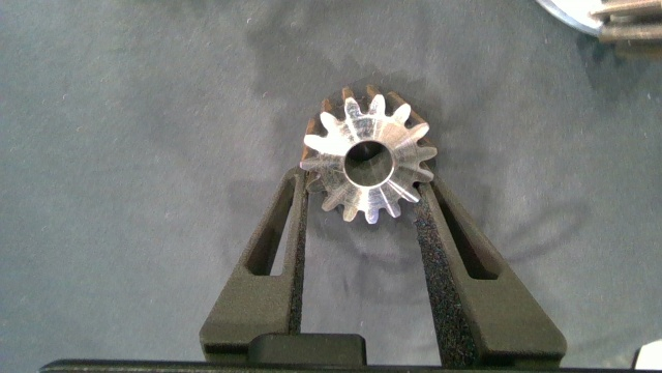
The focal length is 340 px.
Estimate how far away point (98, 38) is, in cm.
11.5
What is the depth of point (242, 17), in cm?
11.4
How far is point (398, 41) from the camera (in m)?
0.12
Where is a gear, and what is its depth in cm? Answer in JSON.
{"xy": [353, 175], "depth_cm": 11.5}
